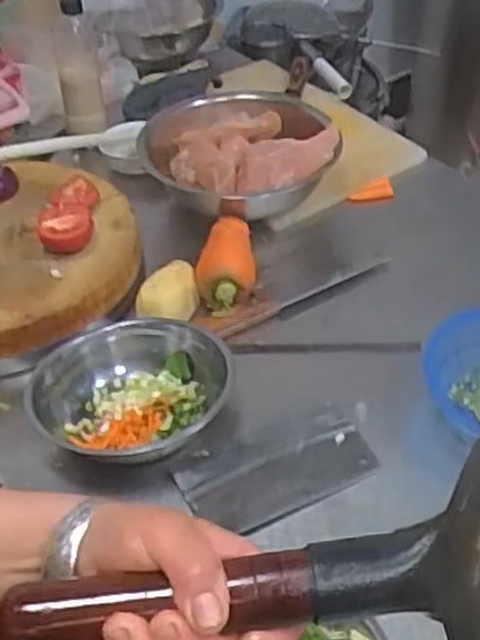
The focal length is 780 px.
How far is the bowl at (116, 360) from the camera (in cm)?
82.1
